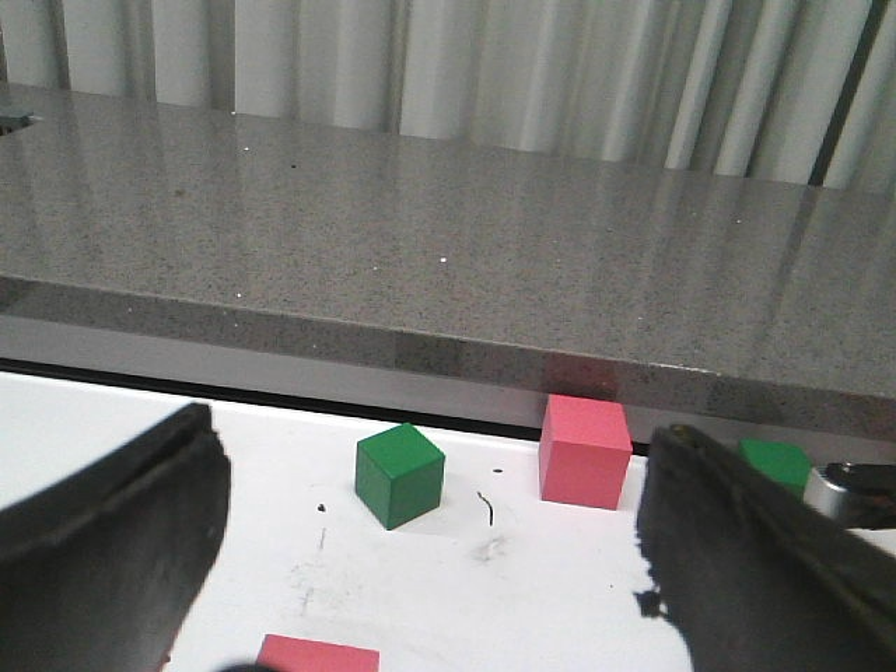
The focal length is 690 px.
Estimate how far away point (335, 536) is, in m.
0.49
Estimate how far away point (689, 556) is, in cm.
9.5
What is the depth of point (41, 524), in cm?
6.7
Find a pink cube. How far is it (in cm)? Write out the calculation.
Position in the image: (585, 441)
Edge pixels: (577, 503), (592, 399)
Size in the image = √((592 - 577)² + (503 - 399)²) = 105 px
Actual size ≈ 8.2 cm
Depth = focal length × actual size / size in the image = 690 × 8.2 / 105 = 53.9 cm
